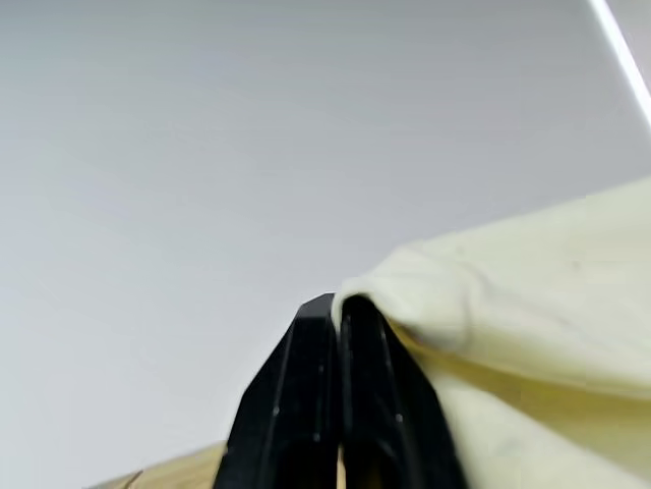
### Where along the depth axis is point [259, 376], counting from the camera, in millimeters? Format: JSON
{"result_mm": 62}

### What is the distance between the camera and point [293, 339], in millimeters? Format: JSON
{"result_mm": 67}

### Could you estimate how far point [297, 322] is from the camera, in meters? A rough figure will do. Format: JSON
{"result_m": 0.07}

